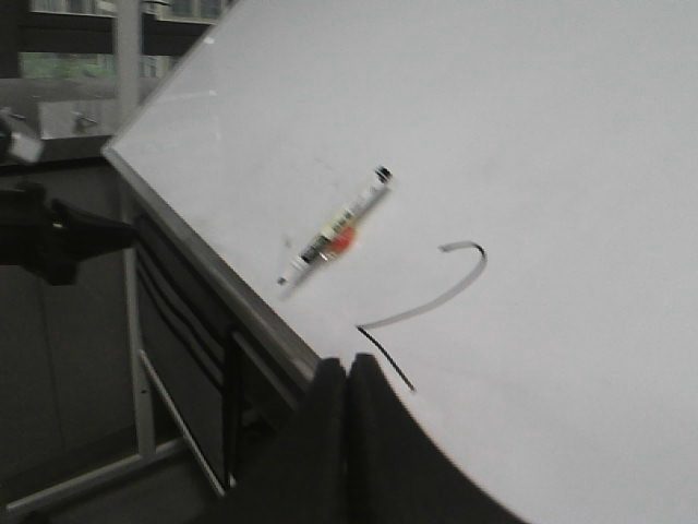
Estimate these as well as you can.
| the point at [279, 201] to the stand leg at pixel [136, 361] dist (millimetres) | 807 |
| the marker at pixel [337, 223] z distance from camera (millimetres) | 466 |
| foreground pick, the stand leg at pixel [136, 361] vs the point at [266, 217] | point at [266, 217] |
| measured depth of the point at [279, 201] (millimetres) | 559 |
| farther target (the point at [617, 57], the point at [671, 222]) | point at [617, 57] |
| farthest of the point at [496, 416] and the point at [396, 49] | point at [396, 49] |
